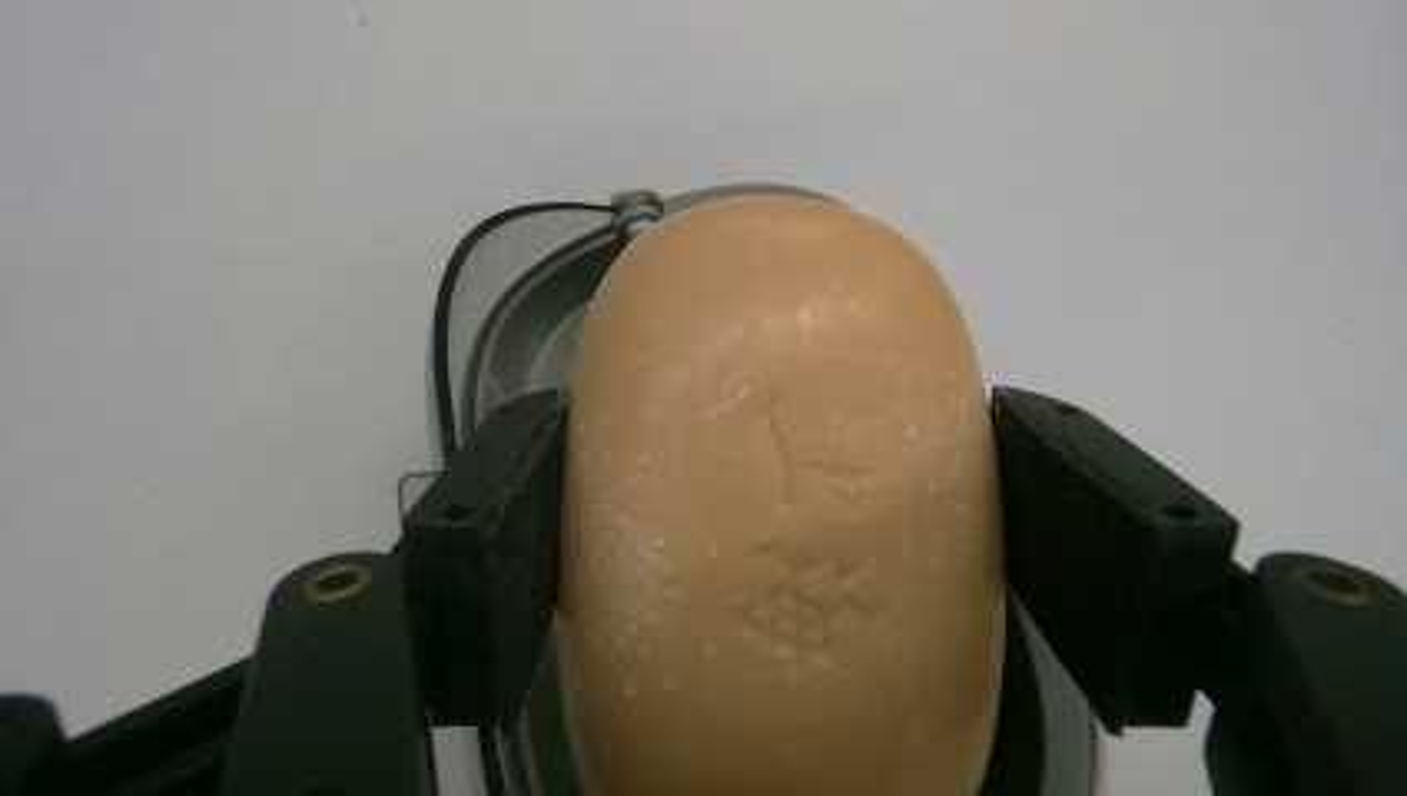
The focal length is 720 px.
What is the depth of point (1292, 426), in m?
0.181
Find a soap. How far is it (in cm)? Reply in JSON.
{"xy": [784, 588], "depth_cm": 7.5}
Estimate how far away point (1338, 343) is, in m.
0.193
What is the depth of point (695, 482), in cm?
7.9
